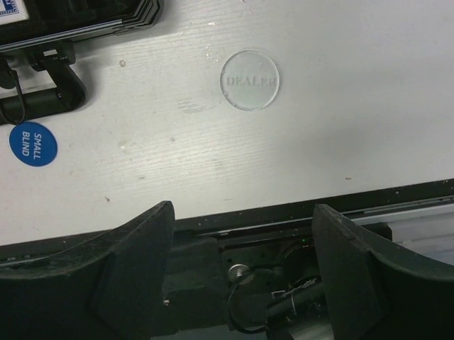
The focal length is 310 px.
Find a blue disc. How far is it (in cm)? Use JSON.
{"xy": [34, 145], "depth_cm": 33.0}
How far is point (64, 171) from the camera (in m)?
0.341
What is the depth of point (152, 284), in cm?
11.4
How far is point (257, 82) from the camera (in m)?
0.306
